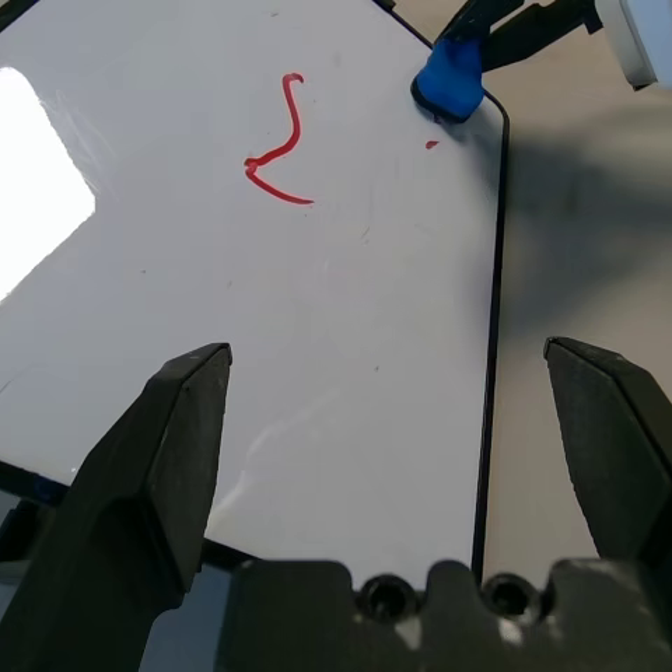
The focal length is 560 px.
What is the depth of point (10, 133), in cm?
8.2
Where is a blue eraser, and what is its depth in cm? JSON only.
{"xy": [448, 90], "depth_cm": 16.5}
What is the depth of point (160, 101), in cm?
10.3
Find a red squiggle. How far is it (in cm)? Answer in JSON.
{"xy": [252, 164], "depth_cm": 11.1}
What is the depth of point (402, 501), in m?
0.101
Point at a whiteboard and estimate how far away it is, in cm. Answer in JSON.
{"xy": [90, 237], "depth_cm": 8.4}
